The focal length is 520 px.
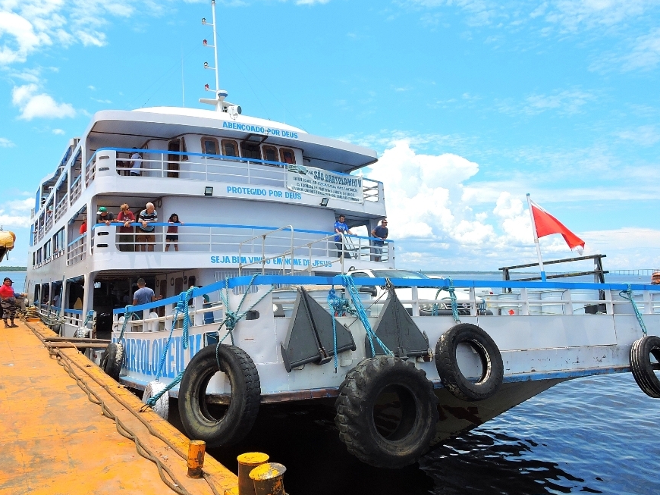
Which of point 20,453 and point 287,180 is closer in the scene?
point 20,453

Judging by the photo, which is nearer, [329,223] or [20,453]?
[20,453]

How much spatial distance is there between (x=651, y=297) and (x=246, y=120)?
10.4 meters

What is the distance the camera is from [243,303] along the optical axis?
226 inches

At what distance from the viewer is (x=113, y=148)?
38.6 feet

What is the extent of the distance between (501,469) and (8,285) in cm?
1495

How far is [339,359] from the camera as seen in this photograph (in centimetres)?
581

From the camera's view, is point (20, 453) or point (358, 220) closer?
point (20, 453)

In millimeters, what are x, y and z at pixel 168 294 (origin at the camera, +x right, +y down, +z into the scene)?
(-4154, 1213, 13521)

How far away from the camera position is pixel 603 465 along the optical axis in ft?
26.2

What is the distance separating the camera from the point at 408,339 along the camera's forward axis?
19.9 ft

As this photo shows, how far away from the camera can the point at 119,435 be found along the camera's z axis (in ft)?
17.0

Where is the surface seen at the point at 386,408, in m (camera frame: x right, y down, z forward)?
(0.68, 1.93, 6.19)

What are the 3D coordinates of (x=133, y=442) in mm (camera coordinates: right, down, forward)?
(-1848, 1833, 4931)

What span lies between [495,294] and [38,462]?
565cm

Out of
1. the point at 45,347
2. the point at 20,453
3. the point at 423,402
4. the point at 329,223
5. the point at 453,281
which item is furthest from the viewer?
the point at 329,223

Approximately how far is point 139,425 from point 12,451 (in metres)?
1.10

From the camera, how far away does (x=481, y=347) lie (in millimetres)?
6480

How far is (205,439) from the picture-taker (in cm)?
539

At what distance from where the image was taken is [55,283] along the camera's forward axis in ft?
75.5

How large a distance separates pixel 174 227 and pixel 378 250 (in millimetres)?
5711

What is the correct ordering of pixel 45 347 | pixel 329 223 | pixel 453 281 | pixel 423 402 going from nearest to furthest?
pixel 423 402, pixel 453 281, pixel 45 347, pixel 329 223

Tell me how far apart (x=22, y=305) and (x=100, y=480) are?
23915 mm
